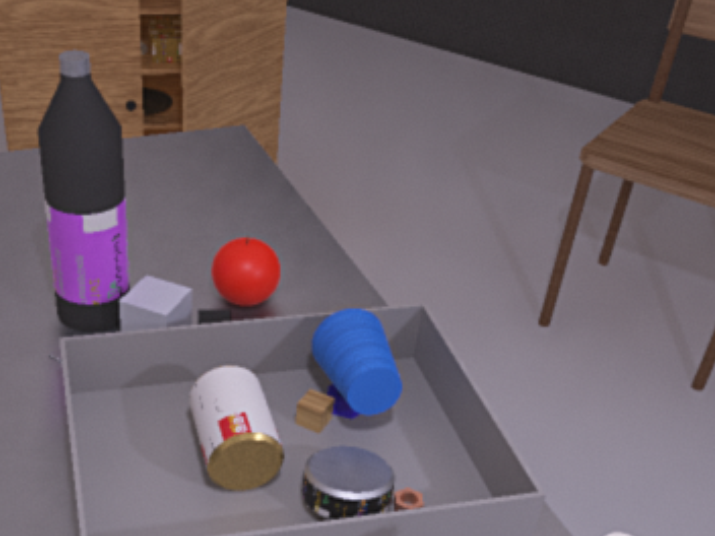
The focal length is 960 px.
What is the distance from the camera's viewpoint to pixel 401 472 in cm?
95.0

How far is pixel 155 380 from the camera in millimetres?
1019

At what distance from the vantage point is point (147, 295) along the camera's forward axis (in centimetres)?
106.6

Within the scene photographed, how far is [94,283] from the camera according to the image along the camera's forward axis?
1.061 metres

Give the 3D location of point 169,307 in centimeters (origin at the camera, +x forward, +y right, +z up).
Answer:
(105.0, -20.8, -4.4)

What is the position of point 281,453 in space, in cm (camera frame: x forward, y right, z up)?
(88.7, -7.1, -17.4)

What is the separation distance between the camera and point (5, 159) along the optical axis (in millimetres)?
1439

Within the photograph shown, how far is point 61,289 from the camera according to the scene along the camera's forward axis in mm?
1073

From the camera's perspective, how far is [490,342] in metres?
2.362

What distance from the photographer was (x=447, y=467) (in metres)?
0.962

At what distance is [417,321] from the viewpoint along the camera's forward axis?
1.086m
